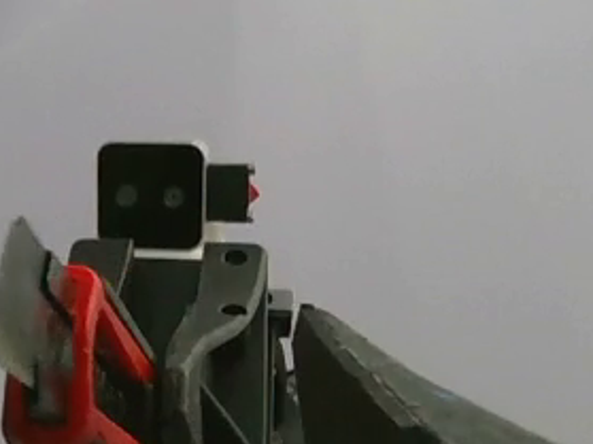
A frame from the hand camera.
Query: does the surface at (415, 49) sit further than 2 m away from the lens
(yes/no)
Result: no
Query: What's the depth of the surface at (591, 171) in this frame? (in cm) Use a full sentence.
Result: Seen from the camera, the surface at (591, 171) lies at a depth of 83.2 cm.
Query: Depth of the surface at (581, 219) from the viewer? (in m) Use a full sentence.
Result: Along the camera's viewing axis, the surface at (581, 219) is 0.823 m out.
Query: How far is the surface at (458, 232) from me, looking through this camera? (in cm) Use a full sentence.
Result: The surface at (458, 232) has a depth from the camera of 80.4 cm.
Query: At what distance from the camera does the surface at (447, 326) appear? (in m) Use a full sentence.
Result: From the viewpoint of this photo, the surface at (447, 326) is 0.790 m away.
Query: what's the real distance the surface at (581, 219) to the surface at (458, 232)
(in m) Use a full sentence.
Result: The straight-line distance between the surface at (581, 219) and the surface at (458, 232) is 0.114 m.
